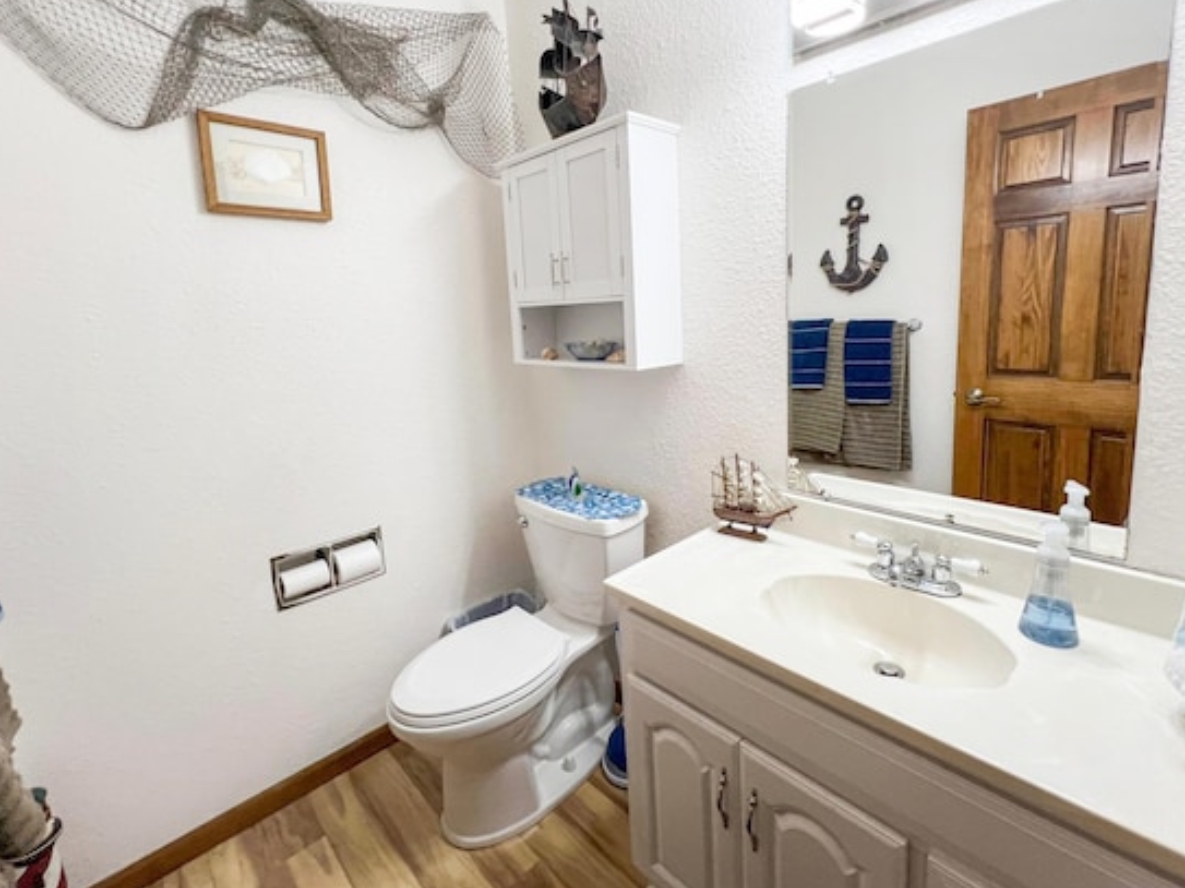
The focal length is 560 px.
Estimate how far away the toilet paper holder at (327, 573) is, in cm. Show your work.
Edge pixels: (271, 585), (384, 553)
Physical size ≈ 34.7 cm
Size in the image = √((384 − 271)² + (585 − 553)²) = 117 px
Depth = focal length × physical size ÷ size in the image = 560 × 34.7 ÷ 117 = 166.1 cm
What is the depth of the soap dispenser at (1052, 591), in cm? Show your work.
Edge pixels: (1052, 519), (1064, 650)
Physical size ≈ 22.1 cm
Size in the image = √((1064 − 1052)² + (650 − 519)²) = 132 px
Depth = focal length × physical size ÷ size in the image = 560 × 22.1 ÷ 132 = 93.8 cm
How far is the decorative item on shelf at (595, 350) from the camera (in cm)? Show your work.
Edge pixels: (565, 350), (620, 348)
Physical size ≈ 16.8 cm
Size in the image = √((620 − 565)² + (350 − 348)²) = 55 px
Depth = focal length × physical size ÷ size in the image = 560 × 16.8 ÷ 55 = 171.1 cm
